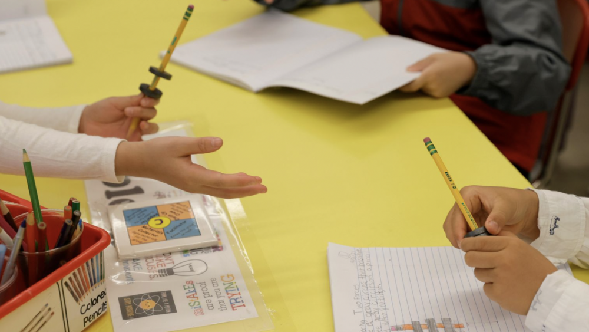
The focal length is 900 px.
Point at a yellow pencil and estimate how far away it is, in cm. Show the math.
Location: (163, 65)
Opposite edges: (128, 138), (191, 5)
Apparent size = sqrt((191 - 128)^2 + (138 - 5)^2) = 147 px
Real size: about 17.3 cm
Distance from the camera = focal length * real size / apparent size = 900 * 17.3 / 147 = 105.9 cm
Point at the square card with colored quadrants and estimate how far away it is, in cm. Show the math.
Location: (161, 226)
Opposite edges: (112, 230), (210, 223)
Apparent size = sqrt((210 - 112)^2 + (230 - 223)^2) = 98 px
Real size: about 10.6 cm
Distance from the camera = focal length * real size / apparent size = 900 * 10.6 / 98 = 97.3 cm
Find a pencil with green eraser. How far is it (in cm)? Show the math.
Location: (455, 191)
Opposite edges: (426, 137), (480, 235)
Apparent size = sqrt((480 - 426)^2 + (235 - 137)^2) = 112 px
Real size: about 10.9 cm
Distance from the camera = focal length * real size / apparent size = 900 * 10.9 / 112 = 87.6 cm
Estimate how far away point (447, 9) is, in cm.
144.5
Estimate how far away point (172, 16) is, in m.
1.464
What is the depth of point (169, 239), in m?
0.954
